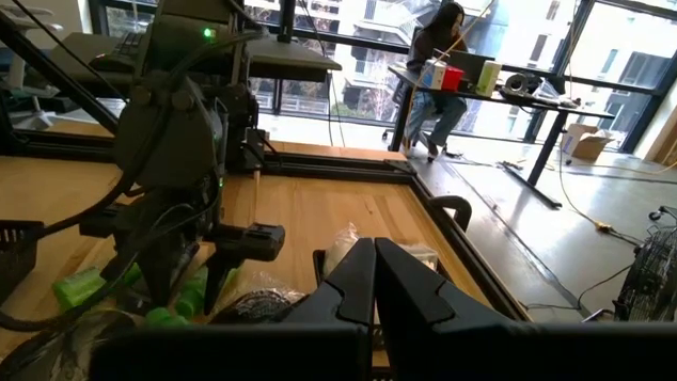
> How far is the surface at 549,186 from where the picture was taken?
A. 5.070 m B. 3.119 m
B
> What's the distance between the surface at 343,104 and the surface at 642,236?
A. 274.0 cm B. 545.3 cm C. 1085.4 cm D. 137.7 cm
A
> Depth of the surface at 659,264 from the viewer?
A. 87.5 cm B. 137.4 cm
B
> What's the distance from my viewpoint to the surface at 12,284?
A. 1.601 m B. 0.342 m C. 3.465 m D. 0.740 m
B
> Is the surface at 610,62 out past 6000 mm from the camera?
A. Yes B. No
B
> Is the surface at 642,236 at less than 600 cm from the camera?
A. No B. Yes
B
